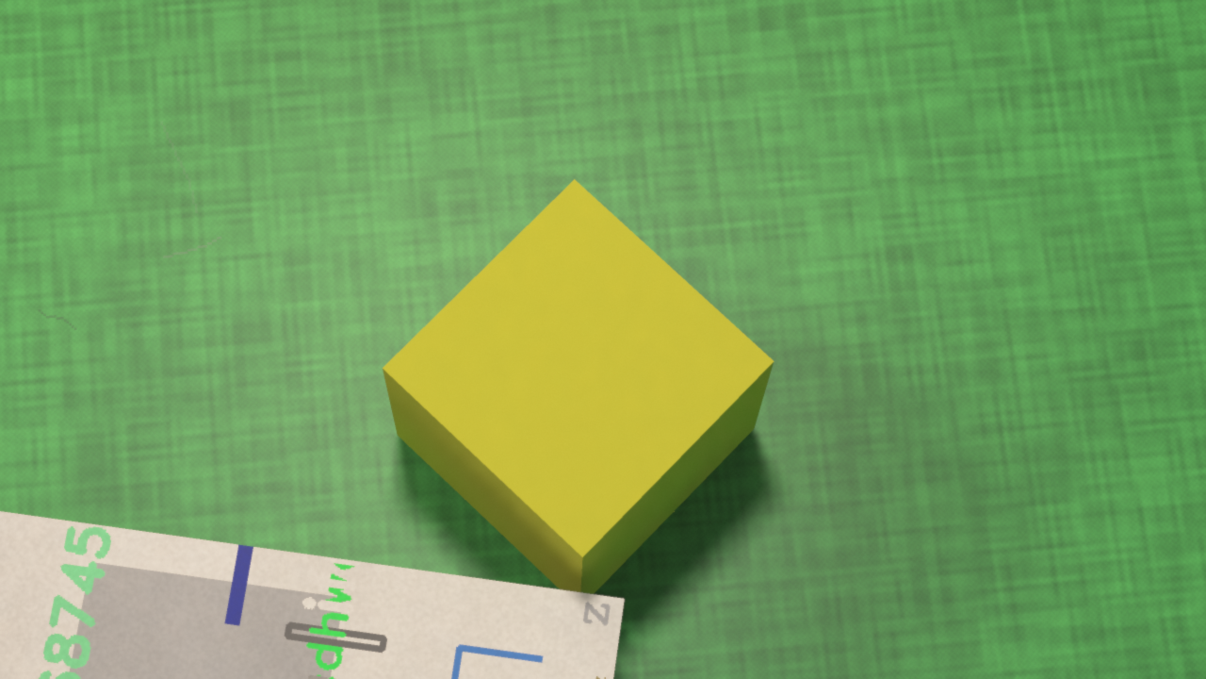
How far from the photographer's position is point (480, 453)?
16.57 inches

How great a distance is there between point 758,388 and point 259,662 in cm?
8.9

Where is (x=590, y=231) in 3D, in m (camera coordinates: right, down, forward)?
(-0.002, -0.017, 0.431)

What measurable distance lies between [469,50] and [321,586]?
10.6 centimetres

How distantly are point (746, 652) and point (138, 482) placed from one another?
4.14 inches

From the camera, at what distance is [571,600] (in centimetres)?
43.0

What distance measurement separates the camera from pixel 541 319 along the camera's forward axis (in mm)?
427

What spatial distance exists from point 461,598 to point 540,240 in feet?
0.187

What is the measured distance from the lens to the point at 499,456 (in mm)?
421

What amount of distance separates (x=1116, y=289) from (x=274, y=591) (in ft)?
0.505

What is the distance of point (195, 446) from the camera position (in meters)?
0.464

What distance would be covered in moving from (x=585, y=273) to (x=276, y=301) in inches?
2.67

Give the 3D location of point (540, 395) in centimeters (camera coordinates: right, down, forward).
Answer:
(-1.0, 0.9, 42.3)

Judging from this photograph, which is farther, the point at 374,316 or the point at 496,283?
the point at 374,316

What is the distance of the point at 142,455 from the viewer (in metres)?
0.463

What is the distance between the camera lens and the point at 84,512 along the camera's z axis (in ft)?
1.511

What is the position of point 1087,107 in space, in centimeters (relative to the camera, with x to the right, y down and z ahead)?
(8.5, -4.1, 48.4)

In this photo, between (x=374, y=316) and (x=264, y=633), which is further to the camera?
(x=374, y=316)

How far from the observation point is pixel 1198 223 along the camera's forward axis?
478mm

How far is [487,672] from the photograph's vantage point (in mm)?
427
